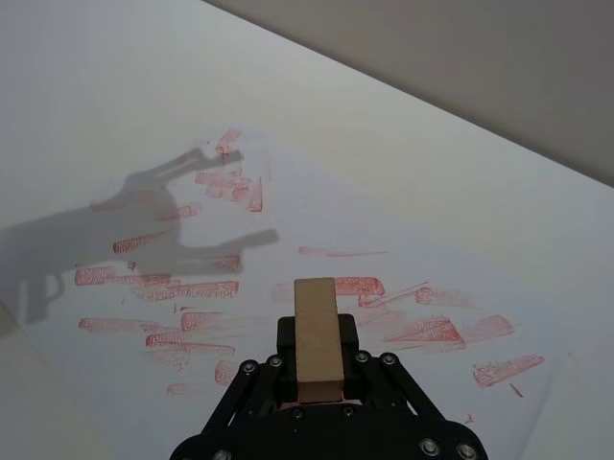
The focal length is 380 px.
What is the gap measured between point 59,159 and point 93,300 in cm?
14.6

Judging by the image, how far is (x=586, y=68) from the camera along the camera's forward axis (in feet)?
0.879

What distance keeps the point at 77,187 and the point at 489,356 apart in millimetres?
302

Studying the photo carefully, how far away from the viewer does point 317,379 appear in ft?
0.457

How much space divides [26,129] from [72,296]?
0.194 m

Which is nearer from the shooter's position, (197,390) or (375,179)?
(197,390)

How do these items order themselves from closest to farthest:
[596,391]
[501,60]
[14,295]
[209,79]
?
[596,391], [14,295], [501,60], [209,79]

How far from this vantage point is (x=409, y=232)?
0.253 meters

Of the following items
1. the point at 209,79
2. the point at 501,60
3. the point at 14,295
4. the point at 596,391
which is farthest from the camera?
the point at 209,79

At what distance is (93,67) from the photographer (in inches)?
15.06

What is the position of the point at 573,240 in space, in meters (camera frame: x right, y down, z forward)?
(0.181, 0.007, 0.251)

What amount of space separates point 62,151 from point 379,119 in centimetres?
26.8

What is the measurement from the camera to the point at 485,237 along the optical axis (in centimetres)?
25.2

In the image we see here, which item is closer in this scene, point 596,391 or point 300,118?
point 596,391

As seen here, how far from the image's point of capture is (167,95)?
1.154ft

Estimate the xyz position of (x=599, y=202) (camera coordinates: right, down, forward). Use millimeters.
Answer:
(215, -20, 272)

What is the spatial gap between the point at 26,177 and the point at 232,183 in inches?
6.49

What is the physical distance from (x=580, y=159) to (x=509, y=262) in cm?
13.3

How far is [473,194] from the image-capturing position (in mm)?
277

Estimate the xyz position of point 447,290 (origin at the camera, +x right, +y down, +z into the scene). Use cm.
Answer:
(8.7, 3.7, 22.7)

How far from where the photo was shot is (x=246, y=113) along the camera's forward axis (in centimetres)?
33.4

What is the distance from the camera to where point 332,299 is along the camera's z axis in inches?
6.29

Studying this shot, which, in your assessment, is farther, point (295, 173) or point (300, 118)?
point (300, 118)
